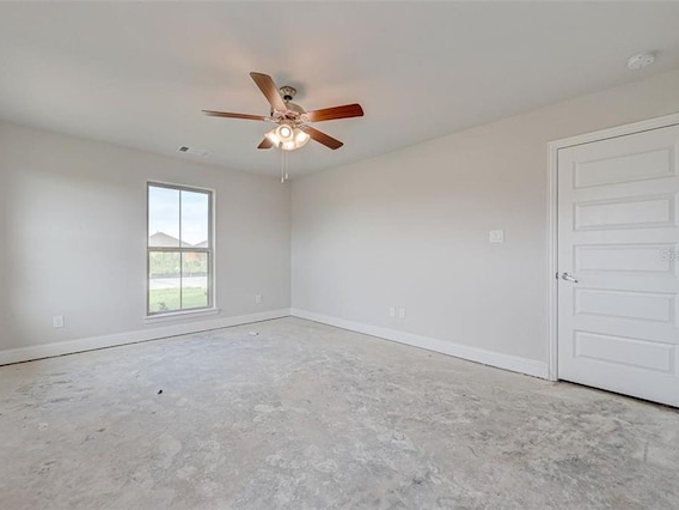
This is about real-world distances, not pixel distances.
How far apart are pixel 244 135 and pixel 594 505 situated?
4.06 meters

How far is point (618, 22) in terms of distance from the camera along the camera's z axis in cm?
194

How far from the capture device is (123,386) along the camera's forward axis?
2.79 m

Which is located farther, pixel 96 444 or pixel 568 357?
pixel 568 357

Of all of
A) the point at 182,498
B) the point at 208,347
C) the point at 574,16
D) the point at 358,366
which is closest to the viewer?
the point at 182,498

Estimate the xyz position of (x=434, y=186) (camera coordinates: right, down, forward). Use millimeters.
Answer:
(1143, -830, 3907)

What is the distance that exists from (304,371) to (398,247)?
2030 millimetres

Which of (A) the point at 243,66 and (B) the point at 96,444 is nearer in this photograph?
(B) the point at 96,444

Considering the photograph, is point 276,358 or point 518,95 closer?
point 518,95

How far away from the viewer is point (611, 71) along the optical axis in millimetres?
2438

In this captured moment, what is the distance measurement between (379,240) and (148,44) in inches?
128

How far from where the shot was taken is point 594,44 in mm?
2142

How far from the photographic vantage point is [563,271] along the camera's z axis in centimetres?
294

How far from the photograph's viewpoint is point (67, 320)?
12.1 feet

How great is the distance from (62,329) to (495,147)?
5161 millimetres

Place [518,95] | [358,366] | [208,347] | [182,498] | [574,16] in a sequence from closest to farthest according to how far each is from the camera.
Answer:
[182,498]
[574,16]
[518,95]
[358,366]
[208,347]

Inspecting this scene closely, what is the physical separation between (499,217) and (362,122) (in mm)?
1723

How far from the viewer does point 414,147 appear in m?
4.09

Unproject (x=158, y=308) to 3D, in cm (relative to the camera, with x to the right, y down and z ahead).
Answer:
(-251, 73, 447)

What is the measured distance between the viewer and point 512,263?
3275 mm

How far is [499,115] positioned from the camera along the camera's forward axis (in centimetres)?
321

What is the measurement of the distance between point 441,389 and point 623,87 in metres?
2.88

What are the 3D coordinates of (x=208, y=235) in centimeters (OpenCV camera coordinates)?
(-202, -31, 498)
